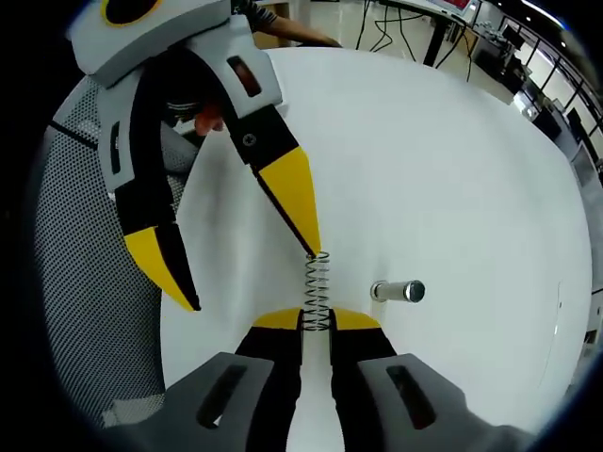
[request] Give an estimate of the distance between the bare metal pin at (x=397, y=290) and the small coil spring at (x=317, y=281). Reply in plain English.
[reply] About 63 mm.
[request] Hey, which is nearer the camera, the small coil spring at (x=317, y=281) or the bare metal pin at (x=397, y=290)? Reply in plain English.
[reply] The bare metal pin.
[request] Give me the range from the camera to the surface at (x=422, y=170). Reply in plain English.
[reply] Maybe 175 mm.
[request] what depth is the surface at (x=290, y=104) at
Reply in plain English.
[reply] Depth: 213 mm.
